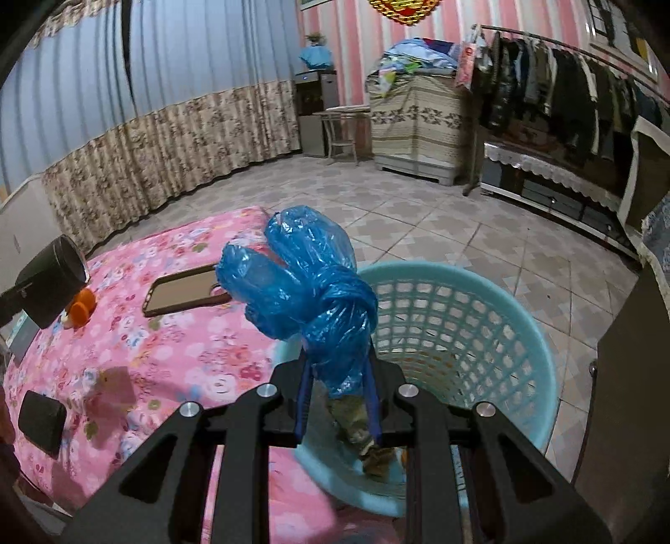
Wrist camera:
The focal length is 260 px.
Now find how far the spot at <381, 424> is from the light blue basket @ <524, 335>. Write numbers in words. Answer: Twenty-two centimetres.
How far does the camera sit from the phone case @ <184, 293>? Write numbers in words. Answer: Thirty-one centimetres.
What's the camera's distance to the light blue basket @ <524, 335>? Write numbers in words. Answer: Twenty centimetres.
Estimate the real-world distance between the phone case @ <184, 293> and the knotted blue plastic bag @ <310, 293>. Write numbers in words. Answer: Twenty-eight centimetres.
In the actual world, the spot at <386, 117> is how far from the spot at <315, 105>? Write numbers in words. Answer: One hundred one centimetres.
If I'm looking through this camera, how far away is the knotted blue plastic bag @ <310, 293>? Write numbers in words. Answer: Eleven centimetres.
